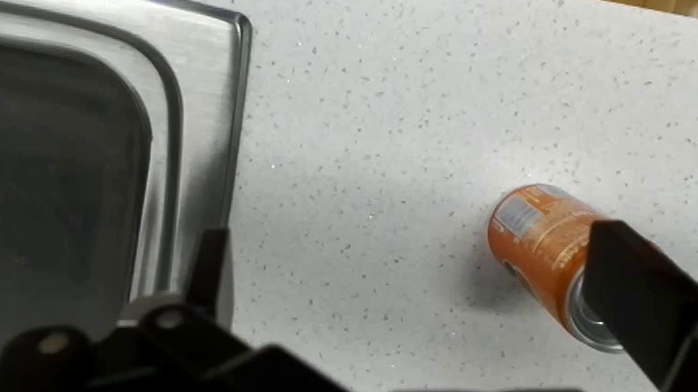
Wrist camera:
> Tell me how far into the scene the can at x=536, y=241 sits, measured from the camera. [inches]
Approx. 13.9 in.
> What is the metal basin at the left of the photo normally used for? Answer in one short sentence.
A sink is normally used for washing dishes and rinsing food.
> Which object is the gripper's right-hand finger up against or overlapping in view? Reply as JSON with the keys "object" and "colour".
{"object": "can", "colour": "orange"}
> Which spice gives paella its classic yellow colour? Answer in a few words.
Saffron
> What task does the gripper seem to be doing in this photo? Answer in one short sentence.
It seems to be picking up or putting down a drink can on the counter.
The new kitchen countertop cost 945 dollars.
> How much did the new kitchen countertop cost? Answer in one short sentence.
The new kitchen countertop cost 945 dollars.
